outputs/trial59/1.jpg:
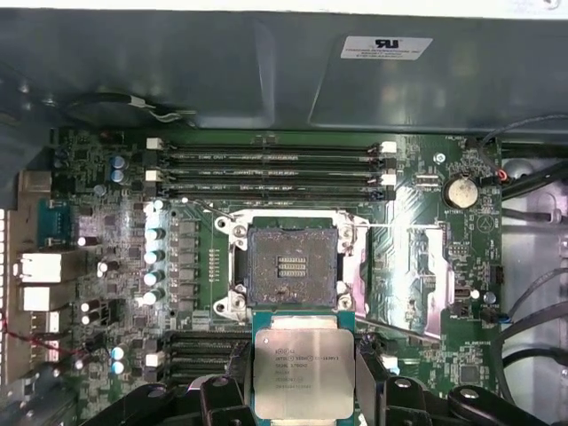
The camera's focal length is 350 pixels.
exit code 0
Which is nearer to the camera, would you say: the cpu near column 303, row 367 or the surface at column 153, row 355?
the cpu near column 303, row 367

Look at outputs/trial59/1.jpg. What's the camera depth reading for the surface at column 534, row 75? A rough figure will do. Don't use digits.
one hundred forty-seven millimetres

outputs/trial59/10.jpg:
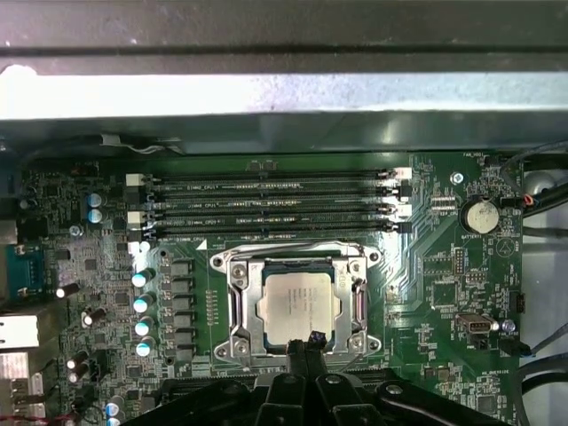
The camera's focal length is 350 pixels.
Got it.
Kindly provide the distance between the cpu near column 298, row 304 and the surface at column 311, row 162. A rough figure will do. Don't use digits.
eighty-four millimetres

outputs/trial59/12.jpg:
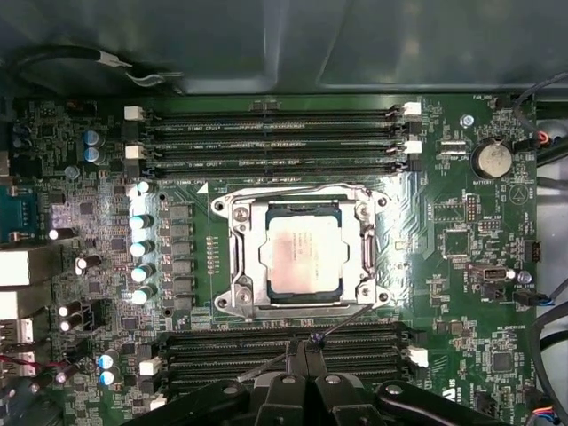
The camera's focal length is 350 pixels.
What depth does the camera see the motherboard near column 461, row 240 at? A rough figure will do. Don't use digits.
two hundred eleven millimetres

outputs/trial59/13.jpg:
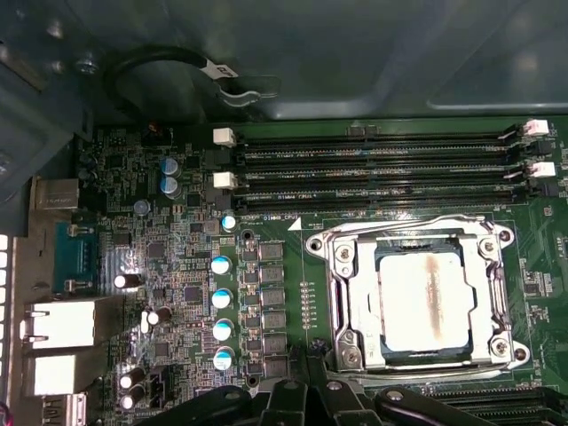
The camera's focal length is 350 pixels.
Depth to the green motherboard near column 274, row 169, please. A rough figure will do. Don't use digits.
one hundred seventy-two millimetres

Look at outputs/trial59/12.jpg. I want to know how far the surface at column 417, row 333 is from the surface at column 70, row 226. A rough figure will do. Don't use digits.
two hundred four millimetres

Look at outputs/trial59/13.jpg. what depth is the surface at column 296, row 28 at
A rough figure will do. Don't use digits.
one hundred seventeen millimetres

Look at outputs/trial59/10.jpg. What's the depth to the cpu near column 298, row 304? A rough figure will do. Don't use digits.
two hundred eight millimetres

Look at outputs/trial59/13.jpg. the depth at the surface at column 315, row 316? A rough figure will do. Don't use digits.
one hundred sixty-five millimetres

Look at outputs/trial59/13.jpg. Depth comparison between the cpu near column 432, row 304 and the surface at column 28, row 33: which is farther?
the cpu near column 432, row 304

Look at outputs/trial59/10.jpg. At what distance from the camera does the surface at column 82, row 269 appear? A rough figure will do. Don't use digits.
two hundred eight millimetres

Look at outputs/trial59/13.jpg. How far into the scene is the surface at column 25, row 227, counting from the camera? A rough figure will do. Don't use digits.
one hundred thirty-four millimetres

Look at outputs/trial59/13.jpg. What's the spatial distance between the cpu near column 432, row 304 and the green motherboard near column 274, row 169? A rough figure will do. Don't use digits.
ninety-seven millimetres

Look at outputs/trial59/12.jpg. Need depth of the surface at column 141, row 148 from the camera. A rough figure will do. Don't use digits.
one hundred eighty-three millimetres

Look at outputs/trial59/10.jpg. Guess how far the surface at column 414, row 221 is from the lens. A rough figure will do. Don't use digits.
two hundred sixteen millimetres

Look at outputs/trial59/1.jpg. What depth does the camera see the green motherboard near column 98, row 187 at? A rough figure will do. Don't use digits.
two hundred thirty-four millimetres

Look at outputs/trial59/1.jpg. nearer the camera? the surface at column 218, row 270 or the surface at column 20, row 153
the surface at column 20, row 153

